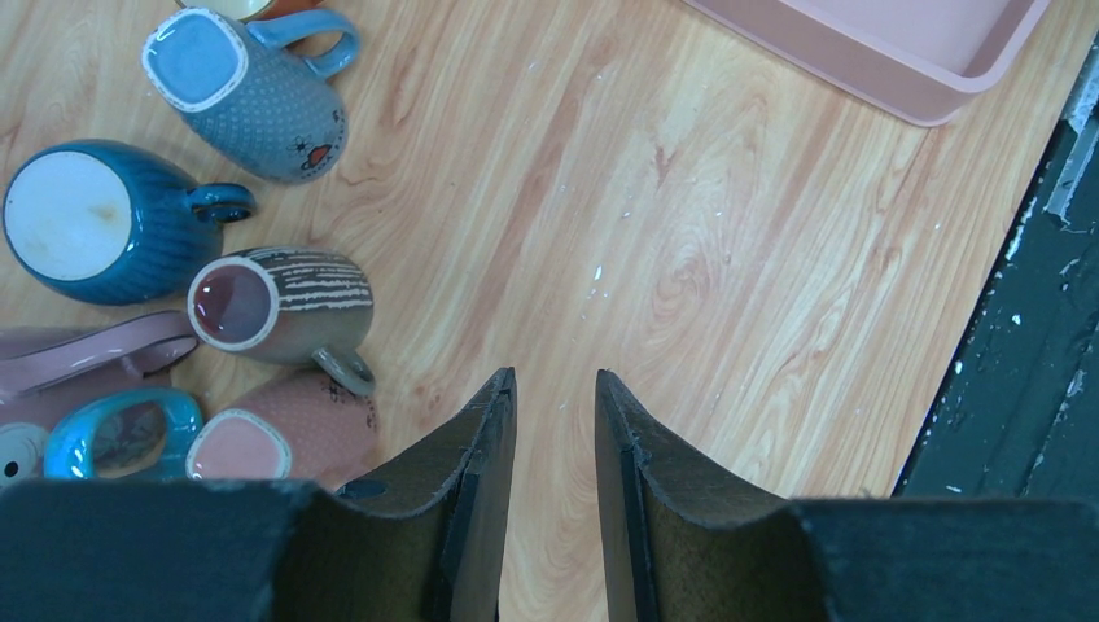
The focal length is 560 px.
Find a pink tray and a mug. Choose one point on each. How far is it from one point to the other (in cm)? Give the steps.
Pink tray: pixel (914, 55), depth ≈ 28.8 cm
Mug: pixel (112, 219), depth ≈ 26.8 cm
Difference across the image ≈ 41.1 cm
Depth difference = 28.8 − 26.8 = 2.0 cm
Straight-line distance = √(difference across the image² + depth difference²) = √(41.1² + 2.0²) = 41.1 cm
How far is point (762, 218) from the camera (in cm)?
32.8
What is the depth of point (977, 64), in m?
0.304
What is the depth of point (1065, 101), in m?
0.327
